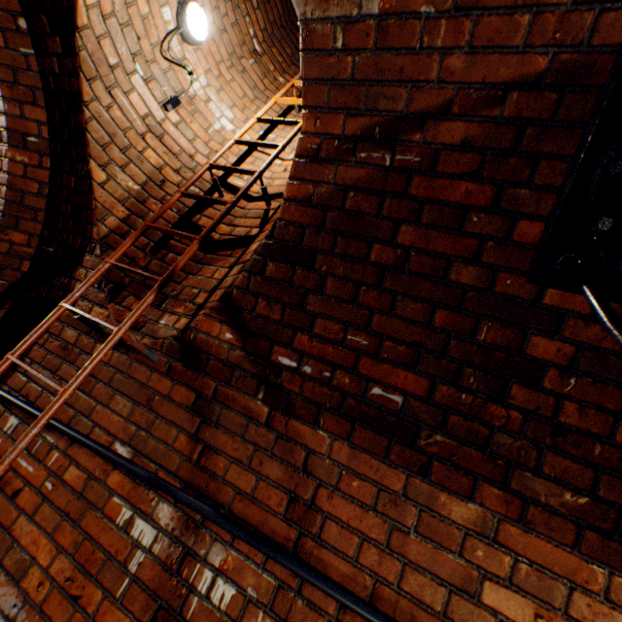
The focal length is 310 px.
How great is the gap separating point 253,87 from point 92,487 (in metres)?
3.18

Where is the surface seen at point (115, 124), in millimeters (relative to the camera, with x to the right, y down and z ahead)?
(-1272, -1209, 2020)

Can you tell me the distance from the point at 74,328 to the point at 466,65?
2352mm

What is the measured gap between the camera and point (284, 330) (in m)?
1.46

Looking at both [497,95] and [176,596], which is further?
[176,596]

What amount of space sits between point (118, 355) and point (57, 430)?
0.45 metres

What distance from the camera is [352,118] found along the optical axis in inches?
48.3

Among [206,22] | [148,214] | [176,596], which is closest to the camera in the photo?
[176,596]

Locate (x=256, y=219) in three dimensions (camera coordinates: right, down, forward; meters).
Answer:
(-0.38, -0.63, 2.15)

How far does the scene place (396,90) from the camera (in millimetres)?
1132

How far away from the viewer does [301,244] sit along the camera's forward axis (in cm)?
142

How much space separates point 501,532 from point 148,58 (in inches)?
126

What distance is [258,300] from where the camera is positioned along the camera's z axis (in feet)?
4.99

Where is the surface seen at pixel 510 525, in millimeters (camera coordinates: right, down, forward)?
(682, 732, 1062)

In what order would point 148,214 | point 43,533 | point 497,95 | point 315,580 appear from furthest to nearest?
point 148,214, point 43,533, point 315,580, point 497,95

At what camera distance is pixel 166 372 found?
1.64 metres

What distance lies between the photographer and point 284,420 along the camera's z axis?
138 centimetres

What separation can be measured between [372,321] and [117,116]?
213cm

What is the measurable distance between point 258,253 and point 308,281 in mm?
302

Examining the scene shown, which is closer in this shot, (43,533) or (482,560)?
(482,560)

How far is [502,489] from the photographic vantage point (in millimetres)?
1092

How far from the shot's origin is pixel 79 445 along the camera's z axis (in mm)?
1600

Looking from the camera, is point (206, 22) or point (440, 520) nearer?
point (440, 520)
